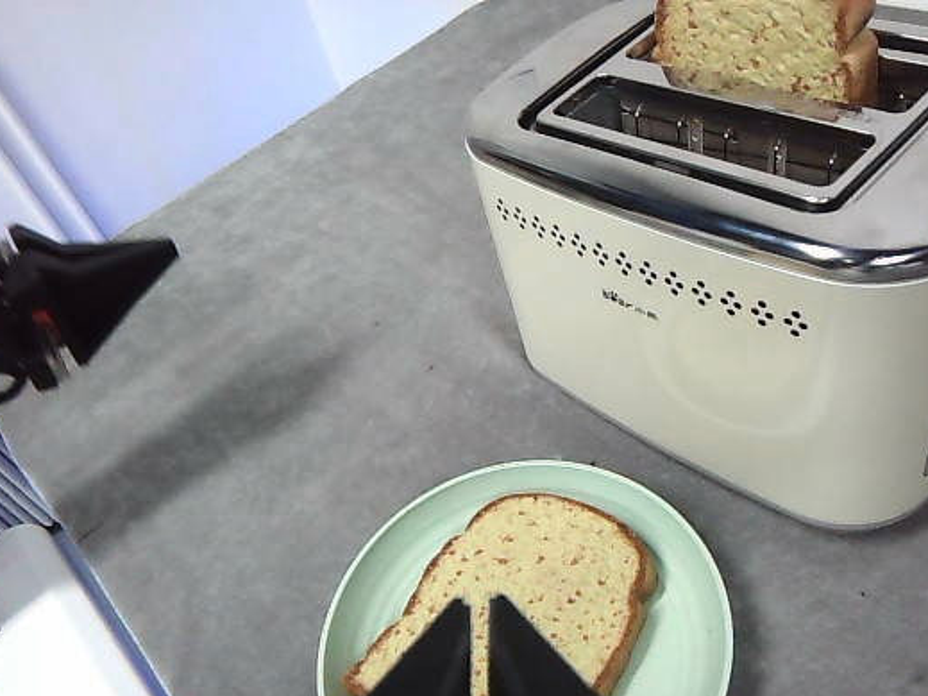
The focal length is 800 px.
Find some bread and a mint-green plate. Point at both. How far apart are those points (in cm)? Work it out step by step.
Bread: at (812, 49), depth ~ 33.3 cm
Mint-green plate: at (669, 693), depth ~ 36.9 cm
Offset in the image plane ~ 28.1 cm
Depth offset = 36.9 - 33.3 = 3.6 cm
Straight-line distance = sqrt(offset in the image plane**2 + depth offset**2) = sqrt(28.1**2 + 3.6**2) = 28.3 cm
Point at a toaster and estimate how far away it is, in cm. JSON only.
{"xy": [776, 285], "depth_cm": 29.4}
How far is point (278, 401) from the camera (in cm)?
57.0
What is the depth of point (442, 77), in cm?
82.4
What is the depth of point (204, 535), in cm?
50.5
